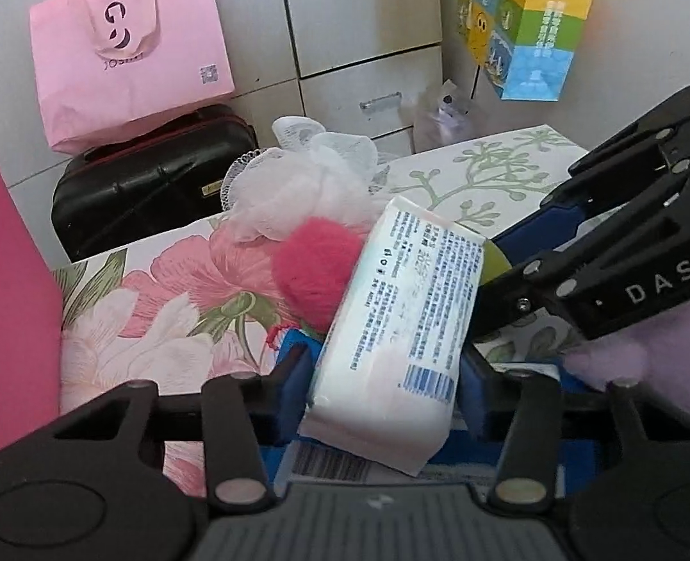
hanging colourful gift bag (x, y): (526, 32)
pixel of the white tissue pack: (405, 320)
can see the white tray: False
